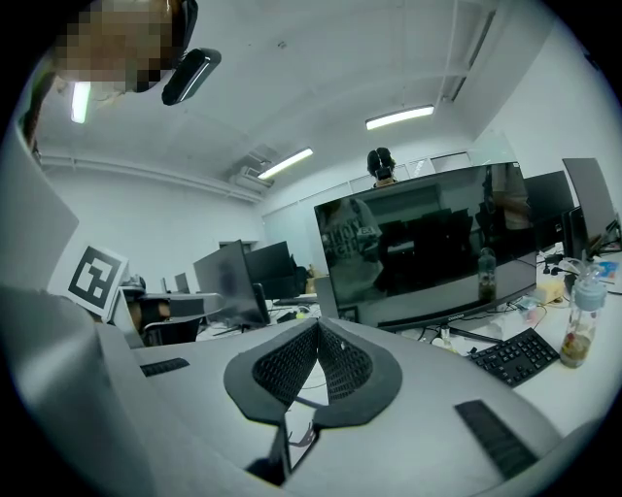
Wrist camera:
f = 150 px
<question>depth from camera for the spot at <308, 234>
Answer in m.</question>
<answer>3.34 m</answer>
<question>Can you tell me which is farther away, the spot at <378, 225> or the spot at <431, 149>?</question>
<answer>The spot at <431, 149></answer>
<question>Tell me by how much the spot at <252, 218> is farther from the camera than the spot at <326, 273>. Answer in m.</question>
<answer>0.59 m</answer>
